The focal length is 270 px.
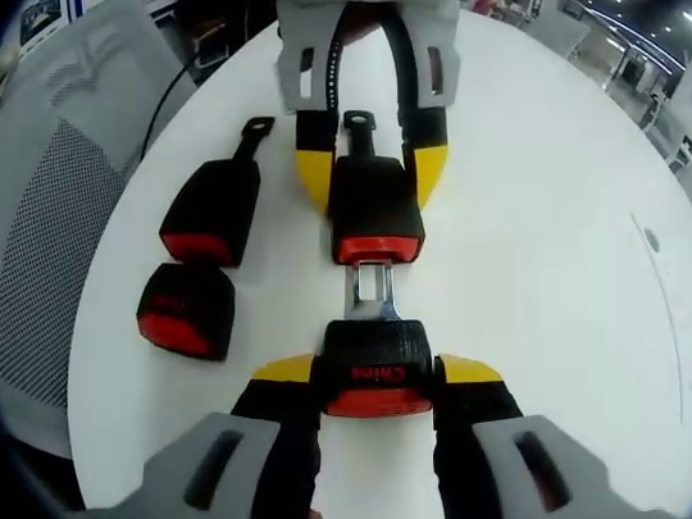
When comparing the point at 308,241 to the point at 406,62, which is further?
the point at 308,241

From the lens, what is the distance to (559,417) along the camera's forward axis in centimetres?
11.3

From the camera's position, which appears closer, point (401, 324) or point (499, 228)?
point (401, 324)

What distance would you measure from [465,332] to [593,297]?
14.0cm

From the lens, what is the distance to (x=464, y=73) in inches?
13.10

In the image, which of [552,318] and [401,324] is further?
[552,318]

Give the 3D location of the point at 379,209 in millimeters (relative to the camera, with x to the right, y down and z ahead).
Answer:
(19, -28, 148)

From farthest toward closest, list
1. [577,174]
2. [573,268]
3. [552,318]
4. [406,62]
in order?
[577,174]
[573,268]
[552,318]
[406,62]

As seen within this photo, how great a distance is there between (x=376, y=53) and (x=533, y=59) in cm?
55.7

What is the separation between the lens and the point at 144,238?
0.538ft

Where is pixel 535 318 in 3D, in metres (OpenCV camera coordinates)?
(0.127, 0.042, 0.149)

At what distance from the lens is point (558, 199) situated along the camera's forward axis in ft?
0.70

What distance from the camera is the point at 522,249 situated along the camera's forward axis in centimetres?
17.8

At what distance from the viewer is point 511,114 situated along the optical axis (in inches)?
11.14

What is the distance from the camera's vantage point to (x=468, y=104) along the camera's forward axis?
0.28 metres

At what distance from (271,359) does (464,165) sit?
0.22m

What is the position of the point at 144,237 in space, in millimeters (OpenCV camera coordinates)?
(-154, -14, 164)

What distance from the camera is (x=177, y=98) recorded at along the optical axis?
25.0 cm

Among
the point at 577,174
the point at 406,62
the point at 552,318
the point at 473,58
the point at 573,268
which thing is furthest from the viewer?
the point at 473,58

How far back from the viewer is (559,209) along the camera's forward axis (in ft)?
0.67

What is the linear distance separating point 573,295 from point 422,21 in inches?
8.57

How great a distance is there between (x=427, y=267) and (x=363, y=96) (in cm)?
21.7

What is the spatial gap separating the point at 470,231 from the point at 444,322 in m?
0.07
